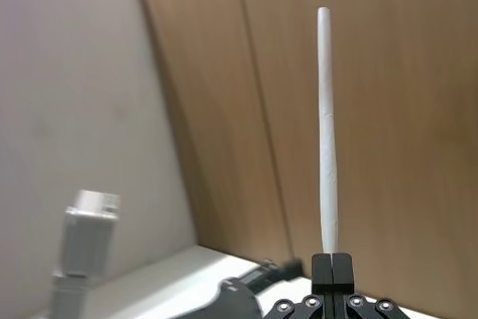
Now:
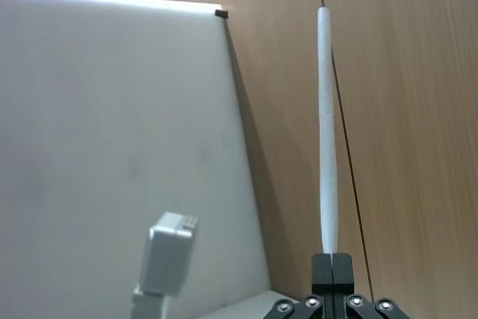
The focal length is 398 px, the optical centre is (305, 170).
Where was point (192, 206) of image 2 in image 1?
[109, 165]
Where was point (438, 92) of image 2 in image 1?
[342, 44]
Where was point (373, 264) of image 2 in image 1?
[290, 212]
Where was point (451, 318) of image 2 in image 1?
[358, 255]
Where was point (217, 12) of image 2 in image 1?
out of view
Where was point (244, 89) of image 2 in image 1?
[159, 42]
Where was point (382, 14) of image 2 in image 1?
out of view
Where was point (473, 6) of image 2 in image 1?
out of view
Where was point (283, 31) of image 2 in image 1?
out of view
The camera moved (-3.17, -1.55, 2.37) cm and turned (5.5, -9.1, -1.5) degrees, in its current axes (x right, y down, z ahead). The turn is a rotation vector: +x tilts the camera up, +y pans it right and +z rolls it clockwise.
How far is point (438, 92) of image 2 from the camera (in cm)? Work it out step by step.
In image 1: (342, 44)
Lens distortion: small
With the camera's turn undone = (342, 44) rotated by (-5.5, 9.1, 1.5) degrees = (408, 84)
Disparity in x = 408 - 438 = -30 px
Pixels from centre = 408 - 305 = 103 px
Depth = (focal length · move right - pixels from centre · move ahead) / disparity = (398 · (-3.17) - 103 · 2.37) / (-30) = (-1261.66 - 244.11) / (-30) = -1505.77 / (-30) = 50.2 cm
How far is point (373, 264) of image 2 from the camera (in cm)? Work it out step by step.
In image 1: (290, 212)
Lens distortion: small
With the camera's turn undone = (290, 212) rotated by (-5.5, 9.1, 1.5) degrees = (352, 252)
Disparity in x = 352 - 373 = -21 px
Pixels from centre = 352 - 305 = 47 px
Depth = (focal length · move right - pixels from centre · move ahead) / disparity = (398 · (-3.17) - 47 · 2.37) / (-21) = (-1261.66 - 111.39) / (-21) = -1373.05 / (-21) = 65.4 cm
